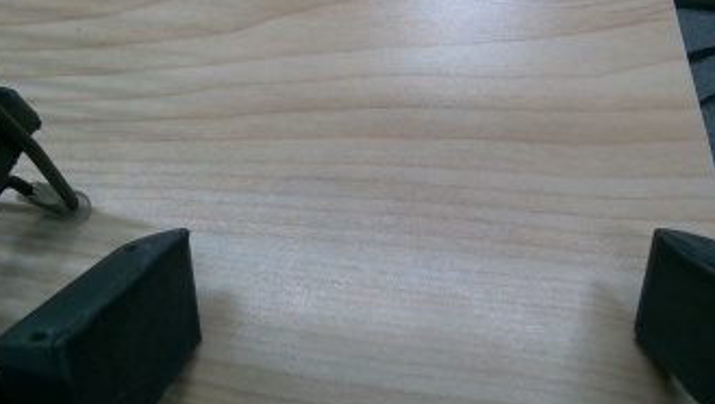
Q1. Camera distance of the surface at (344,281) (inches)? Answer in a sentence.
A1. The surface at (344,281) has a depth from the camera of 4.1 inches.

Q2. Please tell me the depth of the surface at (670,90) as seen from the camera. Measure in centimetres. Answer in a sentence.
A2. Relative to the camera, the surface at (670,90) sits at a depth of 12.2 centimetres.

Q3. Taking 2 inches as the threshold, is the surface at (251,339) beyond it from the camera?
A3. yes

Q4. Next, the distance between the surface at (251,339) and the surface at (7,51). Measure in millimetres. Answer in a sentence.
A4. From the surface at (251,339) to the surface at (7,51) it is 118 millimetres.

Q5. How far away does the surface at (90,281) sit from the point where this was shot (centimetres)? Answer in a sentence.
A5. The surface at (90,281) lies at roughly 6.7 centimetres from the camera.

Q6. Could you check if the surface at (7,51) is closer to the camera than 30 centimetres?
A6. yes

